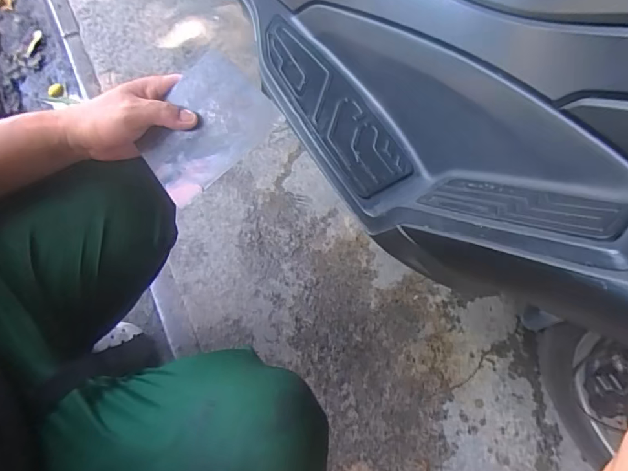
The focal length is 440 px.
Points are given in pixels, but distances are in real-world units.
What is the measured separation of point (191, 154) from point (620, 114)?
38.0cm

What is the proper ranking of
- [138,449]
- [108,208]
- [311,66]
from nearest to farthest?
[138,449]
[108,208]
[311,66]

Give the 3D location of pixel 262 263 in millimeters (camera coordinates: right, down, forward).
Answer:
(-105, 58, 916)

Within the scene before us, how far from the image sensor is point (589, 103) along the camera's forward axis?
14.90 inches

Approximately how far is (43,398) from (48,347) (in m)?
0.053

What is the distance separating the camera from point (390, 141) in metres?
0.638

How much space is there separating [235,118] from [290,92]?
243 mm

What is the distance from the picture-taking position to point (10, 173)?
1.384 ft

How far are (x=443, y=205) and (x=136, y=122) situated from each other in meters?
0.322

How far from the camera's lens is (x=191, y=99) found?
437mm

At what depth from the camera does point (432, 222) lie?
476mm

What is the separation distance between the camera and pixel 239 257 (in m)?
0.922

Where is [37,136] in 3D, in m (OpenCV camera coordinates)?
(-0.262, -0.094, 0.420)

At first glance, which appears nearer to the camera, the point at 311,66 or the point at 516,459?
the point at 311,66

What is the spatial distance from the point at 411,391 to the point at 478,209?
48.7 cm

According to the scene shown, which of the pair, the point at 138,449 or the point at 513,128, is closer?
the point at 138,449

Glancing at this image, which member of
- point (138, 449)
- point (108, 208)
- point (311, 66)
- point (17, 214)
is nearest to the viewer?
point (138, 449)

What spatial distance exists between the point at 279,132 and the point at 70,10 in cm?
75.3

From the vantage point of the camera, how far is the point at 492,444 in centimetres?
77.3

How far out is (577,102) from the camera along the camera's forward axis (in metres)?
0.389

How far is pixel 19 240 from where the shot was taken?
443mm

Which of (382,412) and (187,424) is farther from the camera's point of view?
(382,412)

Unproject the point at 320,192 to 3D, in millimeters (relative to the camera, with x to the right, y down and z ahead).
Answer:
(15, -98, 1006)
